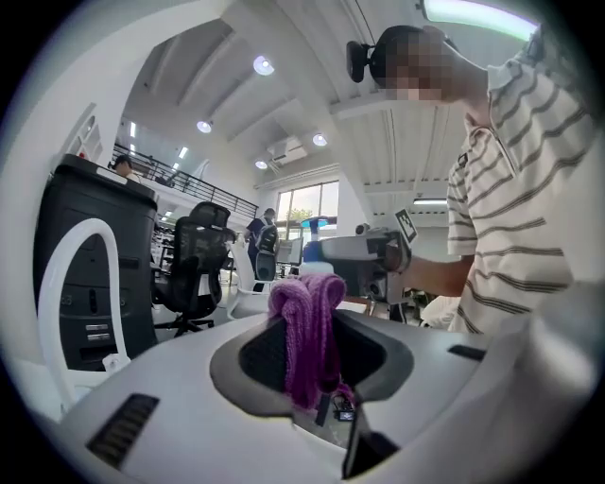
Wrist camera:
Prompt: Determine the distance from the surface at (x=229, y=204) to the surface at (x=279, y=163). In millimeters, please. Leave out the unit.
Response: 2881

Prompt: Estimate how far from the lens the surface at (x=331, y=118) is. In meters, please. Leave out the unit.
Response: 1.27

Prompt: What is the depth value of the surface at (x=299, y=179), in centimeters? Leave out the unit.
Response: 586

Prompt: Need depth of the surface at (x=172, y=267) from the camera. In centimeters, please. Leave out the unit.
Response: 72

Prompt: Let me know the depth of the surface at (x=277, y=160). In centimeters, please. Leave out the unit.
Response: 514

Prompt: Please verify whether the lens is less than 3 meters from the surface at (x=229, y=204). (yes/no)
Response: no

